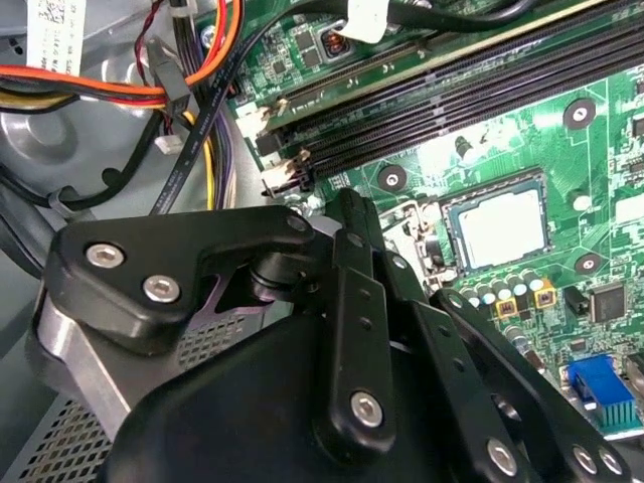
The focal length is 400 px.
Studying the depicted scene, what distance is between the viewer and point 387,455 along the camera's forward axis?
0.065m

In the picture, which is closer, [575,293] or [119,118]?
[119,118]

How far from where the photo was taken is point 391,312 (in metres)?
0.108

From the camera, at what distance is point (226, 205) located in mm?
163

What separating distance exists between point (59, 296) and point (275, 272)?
0.053m

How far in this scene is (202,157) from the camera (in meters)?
0.167

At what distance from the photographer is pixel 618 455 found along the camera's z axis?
0.085m

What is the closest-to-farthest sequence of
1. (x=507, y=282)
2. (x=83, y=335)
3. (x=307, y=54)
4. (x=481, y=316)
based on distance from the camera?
(x=83, y=335), (x=481, y=316), (x=307, y=54), (x=507, y=282)

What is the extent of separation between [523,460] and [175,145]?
14.7cm

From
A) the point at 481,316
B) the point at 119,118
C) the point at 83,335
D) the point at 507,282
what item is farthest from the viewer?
the point at 507,282

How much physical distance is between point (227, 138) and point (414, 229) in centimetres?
8.9

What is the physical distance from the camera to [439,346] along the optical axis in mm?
88

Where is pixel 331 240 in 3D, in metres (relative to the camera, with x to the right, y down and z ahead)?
(0.003, 0.001, 0.123)

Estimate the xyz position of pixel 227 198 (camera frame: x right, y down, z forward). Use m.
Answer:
(-0.038, -0.017, 0.164)

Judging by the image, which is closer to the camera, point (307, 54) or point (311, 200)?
point (307, 54)

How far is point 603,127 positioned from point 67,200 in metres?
0.232

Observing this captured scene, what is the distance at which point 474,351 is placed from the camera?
0.109m

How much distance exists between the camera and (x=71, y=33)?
0.106 m

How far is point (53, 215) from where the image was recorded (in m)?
0.188

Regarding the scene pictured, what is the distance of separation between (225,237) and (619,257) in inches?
7.47

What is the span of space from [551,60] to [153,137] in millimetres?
156

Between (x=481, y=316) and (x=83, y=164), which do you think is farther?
(x=83, y=164)

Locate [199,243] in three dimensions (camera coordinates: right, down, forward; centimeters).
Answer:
(-2.7, 0.1, 8.7)
